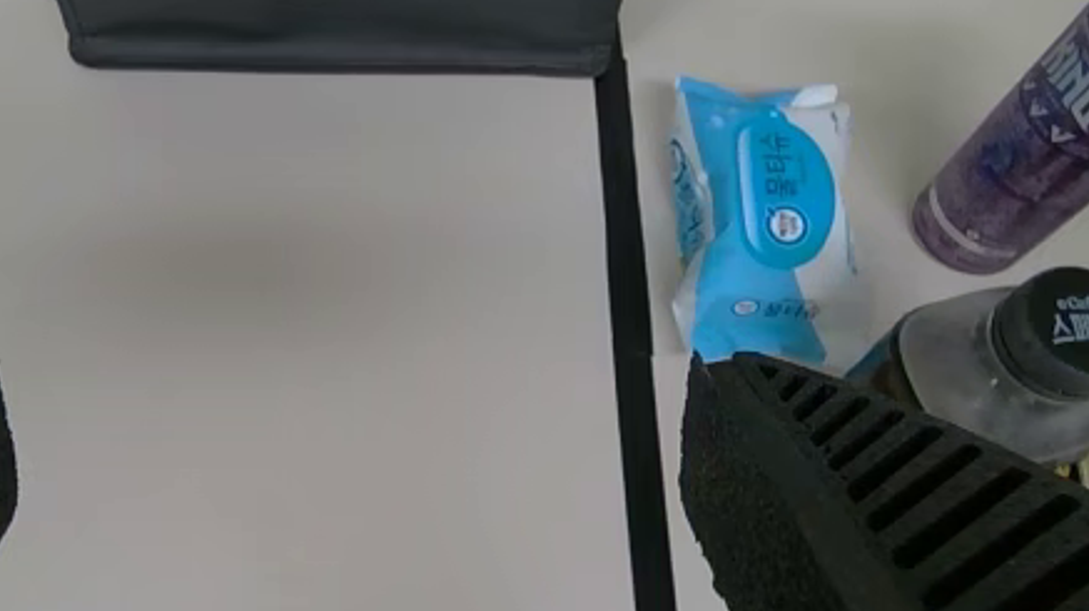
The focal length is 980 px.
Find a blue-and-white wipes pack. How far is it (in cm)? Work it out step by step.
Position in the image: (756, 160)
Edges: (680, 224), (847, 221)
Size in pixels = √((847 − 680)² + (224 − 221)²) = 167 px
Real size ≈ 7.7 cm
Distance = focal length × real size / size in pixels = 980 × 7.7 / 167 = 45.2 cm
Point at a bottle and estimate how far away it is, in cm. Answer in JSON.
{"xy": [1017, 365], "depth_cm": 30.4}
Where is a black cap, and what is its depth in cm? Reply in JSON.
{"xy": [1072, 332], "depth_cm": 29.3}
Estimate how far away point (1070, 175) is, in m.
0.405
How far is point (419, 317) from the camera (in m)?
0.480
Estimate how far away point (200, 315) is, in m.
0.479
